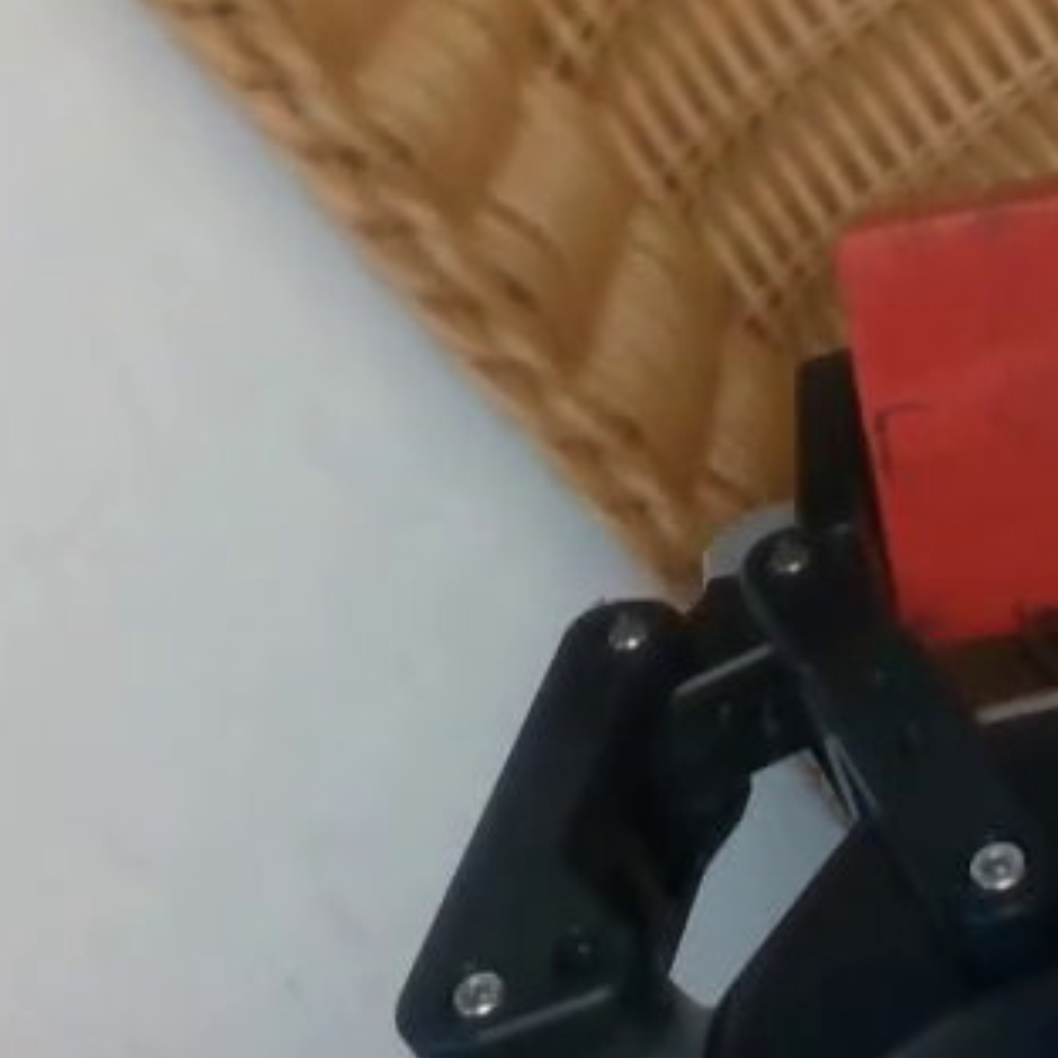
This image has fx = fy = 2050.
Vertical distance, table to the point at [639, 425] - 5.9 centimetres
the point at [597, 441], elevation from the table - 6.5 centimetres
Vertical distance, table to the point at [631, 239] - 2.9 centimetres
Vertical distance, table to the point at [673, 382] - 4.5 centimetres
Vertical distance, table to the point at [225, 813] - 0.0 centimetres
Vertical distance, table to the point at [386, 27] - 4.3 centimetres
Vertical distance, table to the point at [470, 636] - 0.0 centimetres
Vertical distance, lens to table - 34.7 centimetres
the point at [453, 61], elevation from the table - 3.5 centimetres
